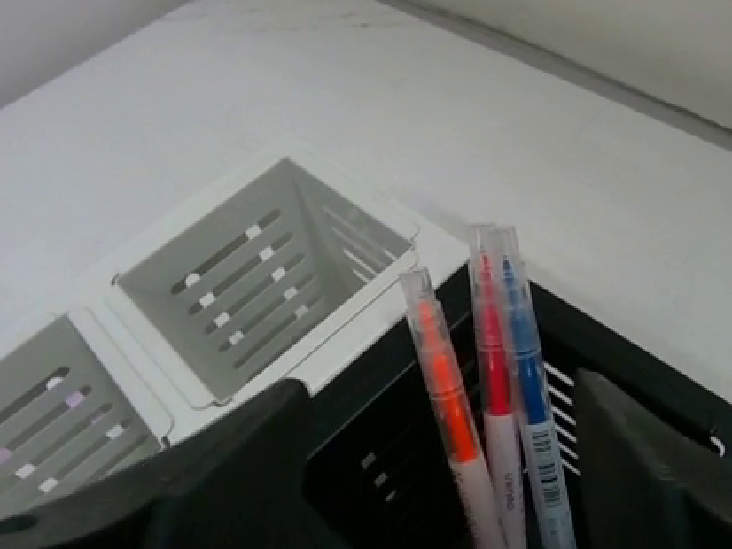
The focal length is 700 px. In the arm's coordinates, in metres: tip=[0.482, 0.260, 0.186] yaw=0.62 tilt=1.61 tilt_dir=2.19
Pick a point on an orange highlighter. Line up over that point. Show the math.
Orange highlighter: at (424, 314)
Spot straight below the gripper: (479, 507)
Gap right in the image ≈ -0.008 m
Gap up in the image ≈ 0.034 m
Image right, in the arm's axes = (cos(yaw), sin(yaw)) = (cos(0.62), sin(0.62)) = (0.814, 0.581)
Image up, in the arm's axes = (-sin(yaw), cos(yaw)) = (-0.581, 0.814)
Move = gap right × image right + gap up × image up = -0.008 × (0.814, 0.581) + 0.034 × (-0.581, 0.814) = (-0.026, 0.023) m
New position = tip + move = (0.482, 0.260) + (-0.026, 0.023) = (0.456, 0.283) m
Length of the move = √((-0.026)² + 0.023²) = 0.035 m
Already lined up (within 0.02 m)? 0.035 ≥ 0.02, so no
